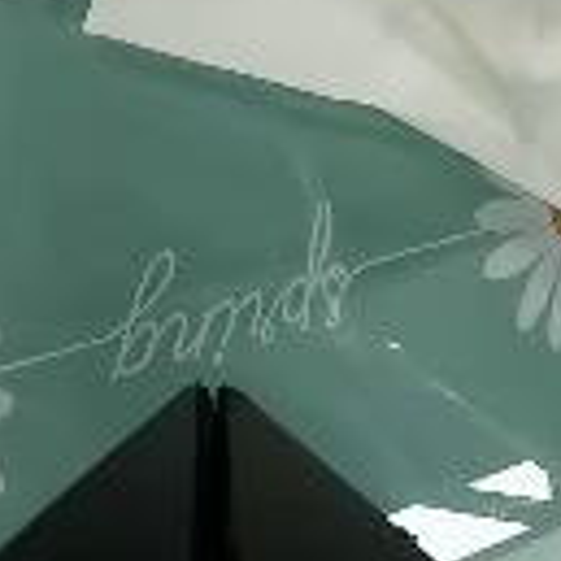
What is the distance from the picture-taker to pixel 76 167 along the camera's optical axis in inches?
12.57

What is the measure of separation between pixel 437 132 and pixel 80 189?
0.455 feet

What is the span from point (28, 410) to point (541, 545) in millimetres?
233

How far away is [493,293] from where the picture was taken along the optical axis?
16.43 inches

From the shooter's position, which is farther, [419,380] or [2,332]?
[419,380]

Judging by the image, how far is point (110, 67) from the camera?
32.3 centimetres

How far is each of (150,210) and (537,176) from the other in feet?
0.528

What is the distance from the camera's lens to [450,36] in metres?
0.375

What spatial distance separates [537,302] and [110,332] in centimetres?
18.8

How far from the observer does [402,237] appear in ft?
1.280

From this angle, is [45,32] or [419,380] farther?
[419,380]

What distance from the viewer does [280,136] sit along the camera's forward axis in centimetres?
35.9

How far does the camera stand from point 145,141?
332mm

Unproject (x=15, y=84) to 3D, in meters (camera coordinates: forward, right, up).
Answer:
(0.307, -0.079, 0.058)

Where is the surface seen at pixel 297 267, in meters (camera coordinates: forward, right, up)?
(0.366, 0.006, 0.005)

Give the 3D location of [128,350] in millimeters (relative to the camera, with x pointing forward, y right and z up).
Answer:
(332, -49, -22)

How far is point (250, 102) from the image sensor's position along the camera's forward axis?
13.83 inches

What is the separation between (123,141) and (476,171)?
0.149 meters

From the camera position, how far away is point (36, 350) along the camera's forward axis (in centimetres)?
31.6

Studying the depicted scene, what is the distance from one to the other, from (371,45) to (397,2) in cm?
1.8
